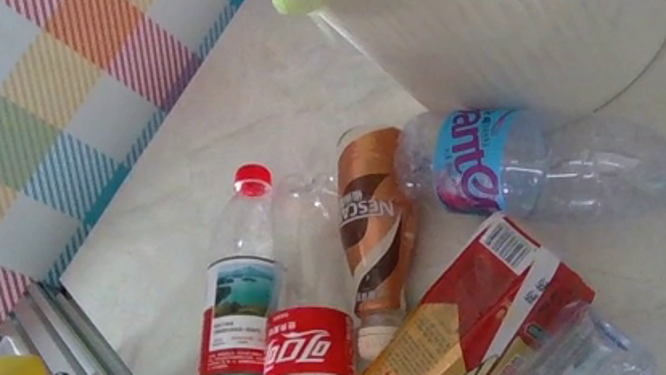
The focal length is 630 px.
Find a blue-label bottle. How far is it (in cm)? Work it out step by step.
Pixel: (555, 161)
Opposite edges: (558, 216), (564, 123)
Span in the image = √((564 - 558)² + (216 - 123)²) = 93 px
True span ≈ 5.9 cm
Depth = focal length · true span / span in the image = 630 · 5.9 / 93 = 40.0 cm
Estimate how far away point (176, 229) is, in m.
0.654
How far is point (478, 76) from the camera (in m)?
0.399
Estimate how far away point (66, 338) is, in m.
0.668
